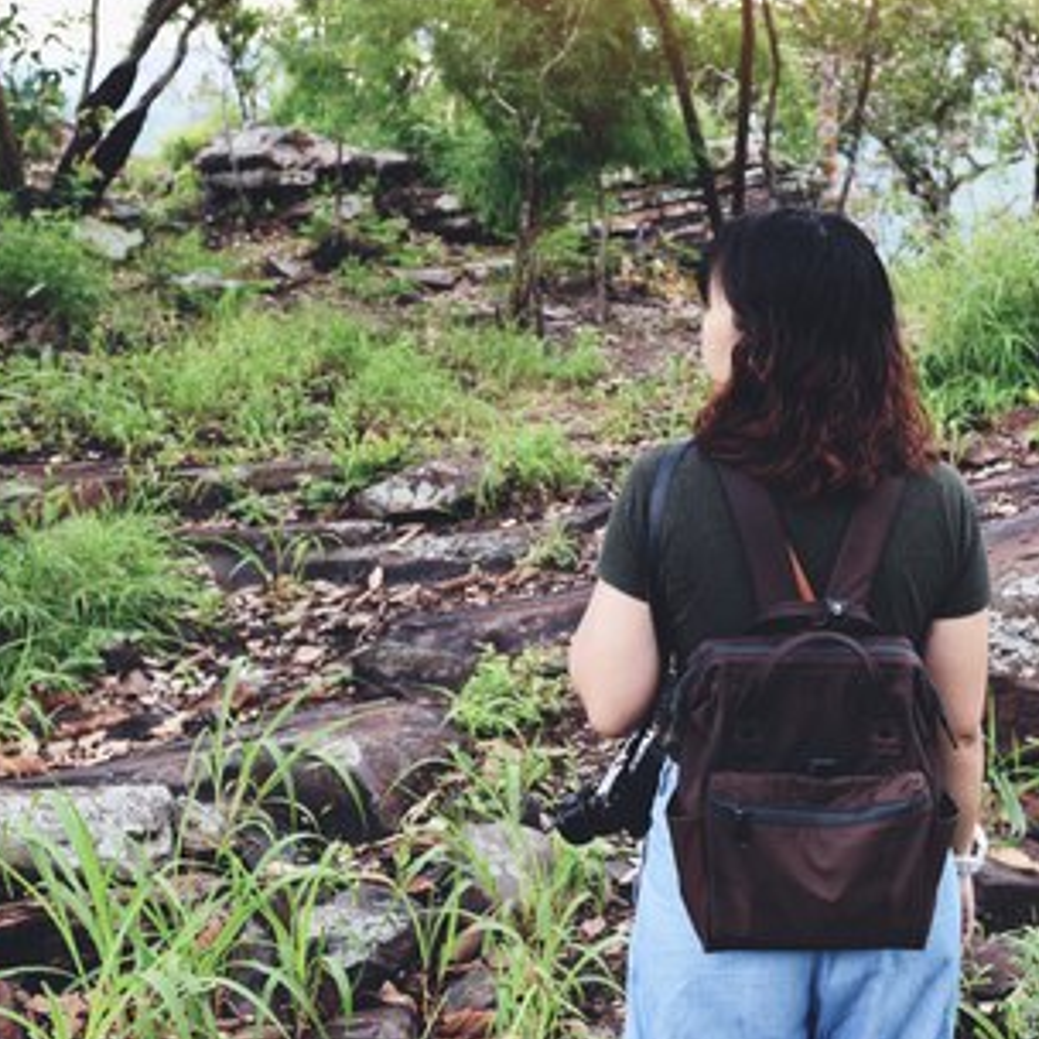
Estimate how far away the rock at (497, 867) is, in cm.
352.7
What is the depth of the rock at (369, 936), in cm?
330.1
